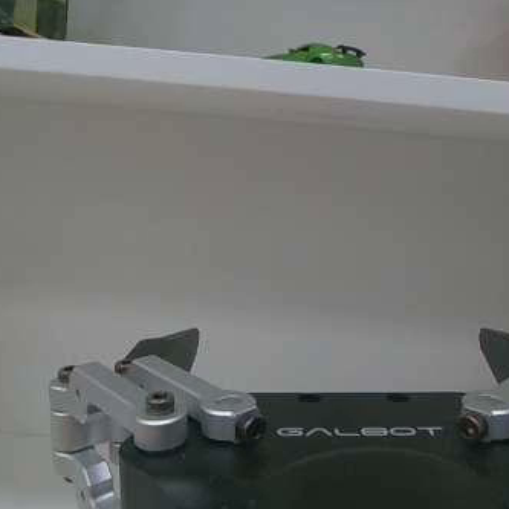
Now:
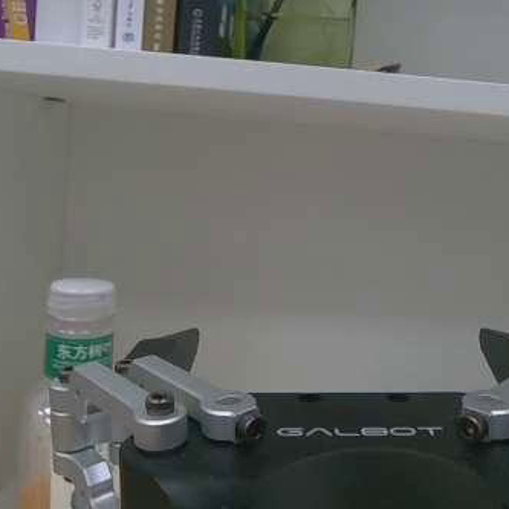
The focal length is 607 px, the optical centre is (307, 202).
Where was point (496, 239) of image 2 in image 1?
[258, 216]
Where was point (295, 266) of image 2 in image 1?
[57, 242]
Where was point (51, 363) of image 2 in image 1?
out of view
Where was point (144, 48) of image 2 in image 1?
out of view
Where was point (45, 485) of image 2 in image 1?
out of view
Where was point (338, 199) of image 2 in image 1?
[98, 175]
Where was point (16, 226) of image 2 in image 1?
out of view
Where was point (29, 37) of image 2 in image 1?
out of view
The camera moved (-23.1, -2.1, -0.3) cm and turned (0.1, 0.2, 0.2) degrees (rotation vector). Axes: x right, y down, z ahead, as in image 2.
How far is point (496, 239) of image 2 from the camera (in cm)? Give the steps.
Match in image 1: (258, 216)
Lens distortion: small
Without the rotation = (258, 216) rotated by (-0.1, -0.2, -0.2) degrees = (256, 217)
Shift in x = 256 - 496 = -240 px
Pixels from centre = 256 - 307 = -51 px
Depth = (focal length * move right - pixels from centre * move ahead) / shift = (607 * (-23.1) - (-51) * (-0.3)) / (-240) = (-14021.7 - 15.3) / (-240) = -14037 / (-240) = 58.5 cm
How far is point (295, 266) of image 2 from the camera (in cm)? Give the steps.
Match in image 1: (57, 242)
Lens distortion: small
Without the rotation = (57, 242) rotated by (-0.1, -0.2, -0.2) degrees = (55, 244)
Shift in x = 55 - 295 = -240 px
Pixels from centre = 55 - 307 = -252 px
Depth = (focal length * move right - pixels from centre * move ahead) / shift = (607 * (-23.1) - (-252) * (-0.3)) / (-240) = (-14021.7 - 75.6) / (-240) = -14097.3 / (-240) = 58.7 cm
